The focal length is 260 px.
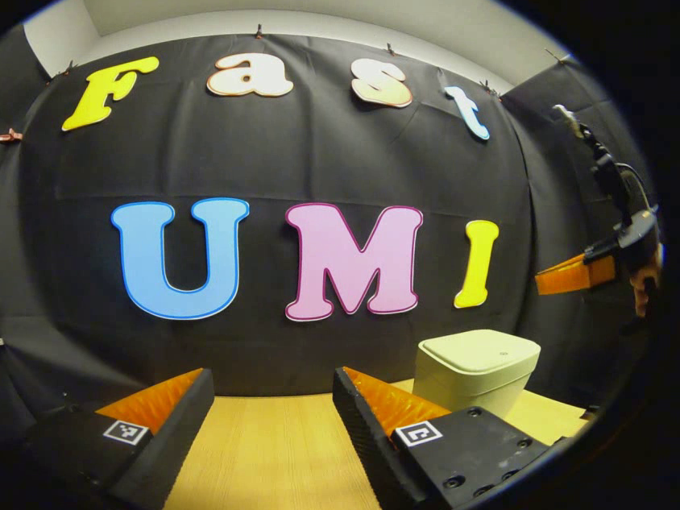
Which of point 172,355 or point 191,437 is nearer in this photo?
point 191,437

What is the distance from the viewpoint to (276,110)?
499mm

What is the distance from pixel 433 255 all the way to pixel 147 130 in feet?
2.568

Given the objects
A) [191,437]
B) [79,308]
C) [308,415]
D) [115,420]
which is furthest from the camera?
[308,415]

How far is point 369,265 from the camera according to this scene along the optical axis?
0.593m

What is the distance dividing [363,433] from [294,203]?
0.497 metres

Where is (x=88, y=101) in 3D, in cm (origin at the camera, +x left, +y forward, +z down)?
(60.8, 29.9, -48.7)

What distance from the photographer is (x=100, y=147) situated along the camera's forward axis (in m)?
0.340

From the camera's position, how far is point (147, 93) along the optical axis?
14.70 inches

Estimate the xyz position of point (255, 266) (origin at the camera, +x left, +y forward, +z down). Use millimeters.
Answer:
(171, 503, 26)

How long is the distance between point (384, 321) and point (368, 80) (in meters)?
0.759

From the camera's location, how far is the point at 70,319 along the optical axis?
0.325 metres

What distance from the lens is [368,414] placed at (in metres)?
0.090

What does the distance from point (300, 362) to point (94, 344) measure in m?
0.521

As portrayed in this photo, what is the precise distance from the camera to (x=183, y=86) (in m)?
0.410

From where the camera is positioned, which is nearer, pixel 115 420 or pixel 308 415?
pixel 115 420

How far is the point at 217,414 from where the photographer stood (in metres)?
0.483

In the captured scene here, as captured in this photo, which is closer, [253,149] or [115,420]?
[115,420]

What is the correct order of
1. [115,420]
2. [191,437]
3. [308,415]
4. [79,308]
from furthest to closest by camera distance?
[308,415] > [79,308] > [191,437] > [115,420]

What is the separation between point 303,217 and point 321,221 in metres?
0.040

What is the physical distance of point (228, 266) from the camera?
1.563ft

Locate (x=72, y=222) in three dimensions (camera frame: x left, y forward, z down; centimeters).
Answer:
(56.5, 32.4, -8.7)

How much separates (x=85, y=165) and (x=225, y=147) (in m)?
0.346
